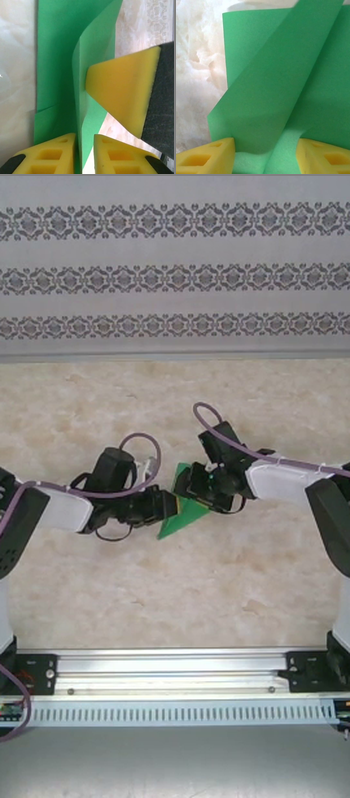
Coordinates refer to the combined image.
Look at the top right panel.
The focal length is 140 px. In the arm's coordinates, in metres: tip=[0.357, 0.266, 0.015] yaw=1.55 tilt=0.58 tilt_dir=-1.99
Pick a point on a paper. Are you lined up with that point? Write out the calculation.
Paper: pixel (325, 73)
Going straight down, the gripper lands at: (271, 140)
Gap right in the image ≈ 0.030 m
Gap up in the image ≈ 0.047 m
Image right, in the arm's axes = (cos(yaw), sin(yaw)) = (cos(1.55), sin(1.55)) = (0.021, 1.000)
Image up, in the arm's axes = (-sin(yaw), cos(yaw)) = (-1.000, 0.021)
Move = gap right × image right + gap up × image up = 0.030 × (0.021, 1.000) + 0.047 × (-1.000, 0.021) = (-0.046, 0.031) m
Goal = tip + move = (0.357, 0.266) + (-0.046, 0.031) = (0.311, 0.297) m
Distance to move = √((-0.046)² + 0.031²) = 0.055 m
Lined up (within 0.02 m)? 0.055 ≥ 0.02, so no
